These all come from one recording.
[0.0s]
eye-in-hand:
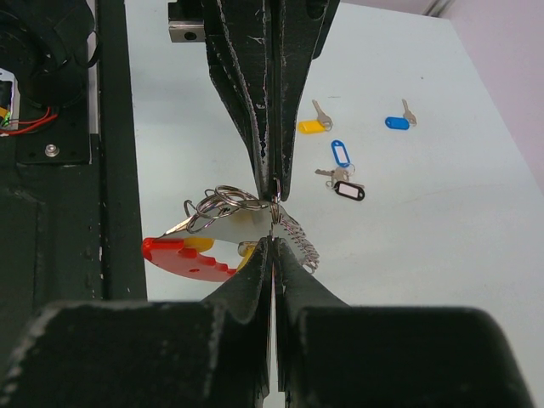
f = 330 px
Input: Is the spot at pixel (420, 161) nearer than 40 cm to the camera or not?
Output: no
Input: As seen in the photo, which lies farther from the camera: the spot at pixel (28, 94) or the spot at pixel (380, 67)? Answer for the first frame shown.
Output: the spot at pixel (380, 67)
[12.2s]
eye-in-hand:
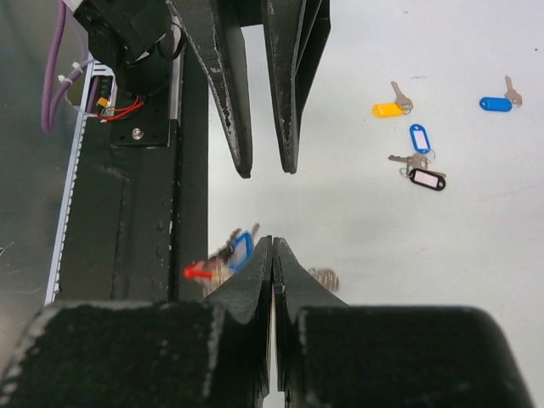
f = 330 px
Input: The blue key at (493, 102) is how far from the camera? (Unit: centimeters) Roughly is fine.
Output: 48 cm
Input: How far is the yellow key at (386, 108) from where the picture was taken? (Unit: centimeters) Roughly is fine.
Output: 47 cm
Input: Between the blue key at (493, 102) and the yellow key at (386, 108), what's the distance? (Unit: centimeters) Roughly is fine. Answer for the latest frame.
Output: 17 cm
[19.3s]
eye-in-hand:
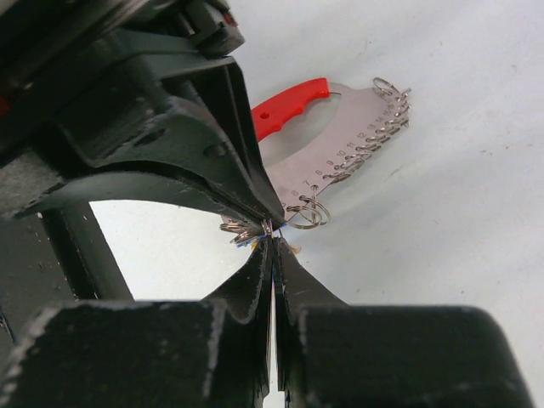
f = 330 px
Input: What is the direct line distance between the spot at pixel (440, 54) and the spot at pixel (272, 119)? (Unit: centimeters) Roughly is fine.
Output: 14 cm
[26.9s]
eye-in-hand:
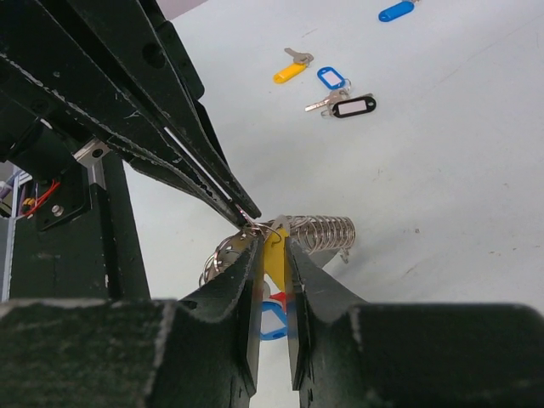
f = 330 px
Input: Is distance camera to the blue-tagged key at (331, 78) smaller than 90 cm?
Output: yes
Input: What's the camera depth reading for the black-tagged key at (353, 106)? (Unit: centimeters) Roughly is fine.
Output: 37 cm
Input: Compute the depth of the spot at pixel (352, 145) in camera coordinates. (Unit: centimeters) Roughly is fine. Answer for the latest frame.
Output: 35 cm
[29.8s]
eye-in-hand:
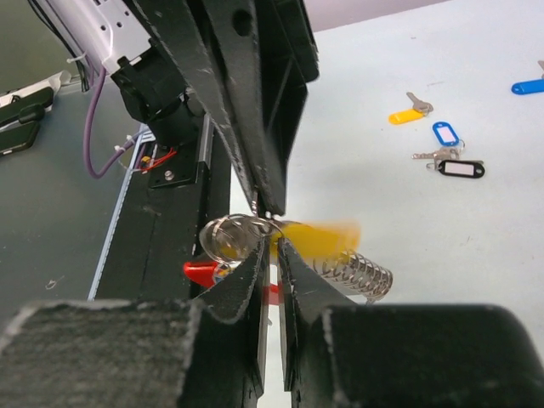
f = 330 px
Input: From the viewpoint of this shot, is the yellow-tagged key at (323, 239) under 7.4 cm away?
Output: no
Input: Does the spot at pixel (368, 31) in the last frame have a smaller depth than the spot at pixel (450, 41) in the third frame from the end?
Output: no
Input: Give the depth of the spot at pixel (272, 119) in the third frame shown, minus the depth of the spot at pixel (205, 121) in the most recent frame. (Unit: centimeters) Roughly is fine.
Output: -29 cm
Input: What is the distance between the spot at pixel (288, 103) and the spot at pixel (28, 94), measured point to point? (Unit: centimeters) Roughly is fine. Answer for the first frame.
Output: 37 cm
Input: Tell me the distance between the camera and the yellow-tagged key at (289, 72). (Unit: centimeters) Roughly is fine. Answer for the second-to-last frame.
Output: 44 cm
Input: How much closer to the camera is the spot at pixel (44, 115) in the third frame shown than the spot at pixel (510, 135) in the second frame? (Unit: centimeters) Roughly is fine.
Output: 40 cm
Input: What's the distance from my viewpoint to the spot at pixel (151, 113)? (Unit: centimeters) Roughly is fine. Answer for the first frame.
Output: 44 cm
